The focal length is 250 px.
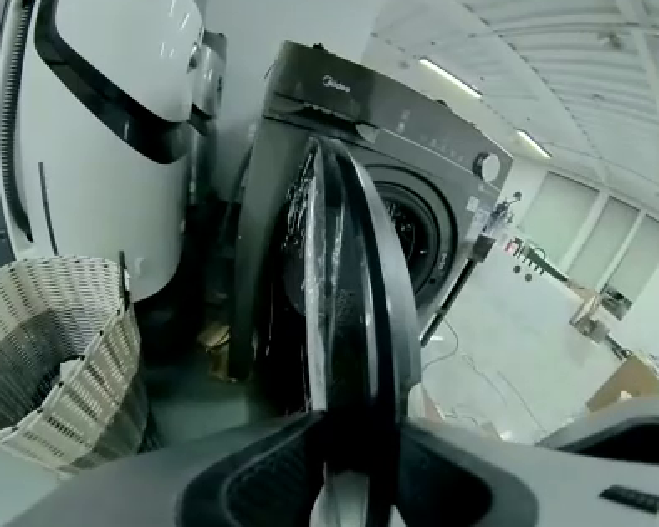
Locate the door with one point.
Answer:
(357, 353)

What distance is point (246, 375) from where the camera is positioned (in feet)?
2.246

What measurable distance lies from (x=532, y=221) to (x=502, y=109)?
9.090 feet

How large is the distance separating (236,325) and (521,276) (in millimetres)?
3477

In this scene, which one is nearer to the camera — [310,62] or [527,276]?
[310,62]

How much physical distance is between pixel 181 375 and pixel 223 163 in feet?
4.590

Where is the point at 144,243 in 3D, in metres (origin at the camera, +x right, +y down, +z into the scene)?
(-0.445, -0.057, 0.547)

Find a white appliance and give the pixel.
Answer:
(94, 104)

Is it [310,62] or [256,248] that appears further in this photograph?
[256,248]

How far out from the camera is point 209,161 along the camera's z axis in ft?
4.525

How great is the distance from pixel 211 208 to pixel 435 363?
178.5 cm

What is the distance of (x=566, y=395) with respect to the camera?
5.082 ft

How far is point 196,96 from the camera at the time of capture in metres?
0.964

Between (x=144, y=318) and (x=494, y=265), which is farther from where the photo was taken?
(x=494, y=265)

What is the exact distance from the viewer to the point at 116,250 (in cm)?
47.2

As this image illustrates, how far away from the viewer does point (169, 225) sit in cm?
64.4

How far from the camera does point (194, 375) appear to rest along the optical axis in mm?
681

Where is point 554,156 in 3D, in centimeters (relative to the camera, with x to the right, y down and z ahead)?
(451.5, -236.0, 392.3)

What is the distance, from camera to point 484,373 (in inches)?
62.25
